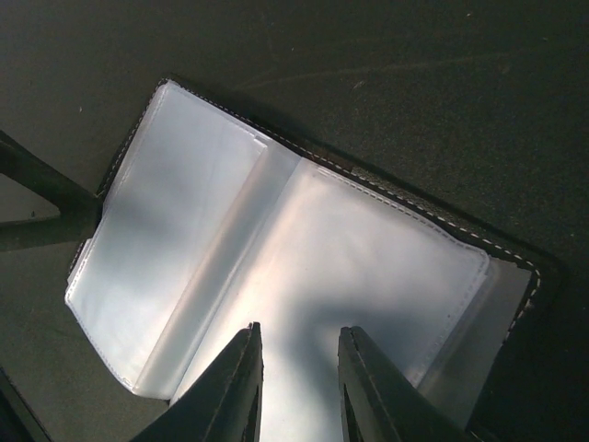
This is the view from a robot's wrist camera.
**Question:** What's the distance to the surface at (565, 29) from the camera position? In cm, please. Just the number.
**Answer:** 9.0

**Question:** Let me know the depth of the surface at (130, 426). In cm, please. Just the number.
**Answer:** 13.8

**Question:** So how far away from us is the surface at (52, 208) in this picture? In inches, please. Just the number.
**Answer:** 7.1

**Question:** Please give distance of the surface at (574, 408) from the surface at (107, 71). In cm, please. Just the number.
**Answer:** 21.8

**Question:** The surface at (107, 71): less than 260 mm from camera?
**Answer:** Yes

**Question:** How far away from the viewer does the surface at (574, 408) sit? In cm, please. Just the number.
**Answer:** 7.9

